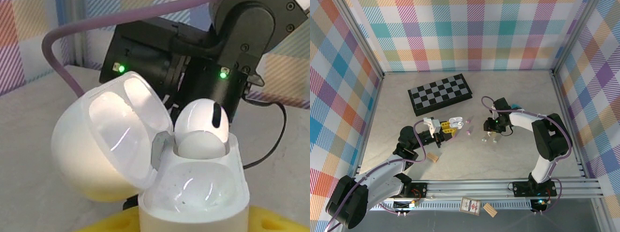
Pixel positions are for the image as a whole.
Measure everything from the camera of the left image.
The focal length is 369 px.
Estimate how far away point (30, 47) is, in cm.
79.8
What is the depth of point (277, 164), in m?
0.53
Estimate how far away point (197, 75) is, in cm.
32.0
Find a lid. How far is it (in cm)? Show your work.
Pixel: (100, 138)
Edges: (81, 96), (148, 186)
Size in the image = sqrt((148 - 81)^2 + (186 - 96)^2) = 112 px
True size: about 2.0 cm
Distance from the camera = focal length * true size / size in the image = 369 * 2.0 / 112 = 6.6 cm
